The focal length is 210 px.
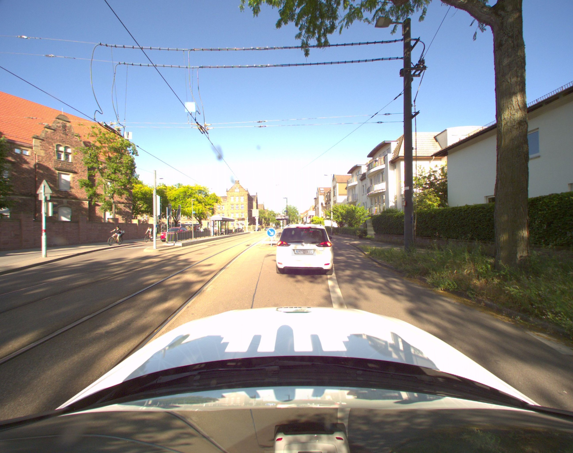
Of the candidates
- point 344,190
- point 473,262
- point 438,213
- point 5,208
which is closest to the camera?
point 473,262

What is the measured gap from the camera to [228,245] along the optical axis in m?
18.5

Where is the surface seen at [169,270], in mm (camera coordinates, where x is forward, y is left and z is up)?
(7789, 4393, -1631)

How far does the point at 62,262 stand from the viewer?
1068 cm

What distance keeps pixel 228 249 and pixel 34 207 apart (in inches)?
1292

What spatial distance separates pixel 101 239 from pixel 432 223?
30.1 m

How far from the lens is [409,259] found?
7537 millimetres

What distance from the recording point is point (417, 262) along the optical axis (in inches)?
262

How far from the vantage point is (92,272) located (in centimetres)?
797

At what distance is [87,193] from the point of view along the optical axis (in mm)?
29537

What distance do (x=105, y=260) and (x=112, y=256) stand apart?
6.09 ft

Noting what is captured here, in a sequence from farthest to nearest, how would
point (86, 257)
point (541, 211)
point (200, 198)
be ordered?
point (200, 198) > point (86, 257) > point (541, 211)

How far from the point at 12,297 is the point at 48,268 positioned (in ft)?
16.5

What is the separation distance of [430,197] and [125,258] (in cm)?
2079

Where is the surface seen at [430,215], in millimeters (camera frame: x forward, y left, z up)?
(11780, -7677, 551)

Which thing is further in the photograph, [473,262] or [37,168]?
[37,168]

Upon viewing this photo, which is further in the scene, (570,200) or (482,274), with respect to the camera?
(570,200)

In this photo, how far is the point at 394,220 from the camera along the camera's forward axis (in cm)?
1532

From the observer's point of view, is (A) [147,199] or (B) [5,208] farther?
(A) [147,199]

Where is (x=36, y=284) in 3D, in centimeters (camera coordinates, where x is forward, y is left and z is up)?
(634, 751, -173)

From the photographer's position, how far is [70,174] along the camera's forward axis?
102ft

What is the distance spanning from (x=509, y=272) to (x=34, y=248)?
26.1 meters

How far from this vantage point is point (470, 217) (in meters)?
9.22
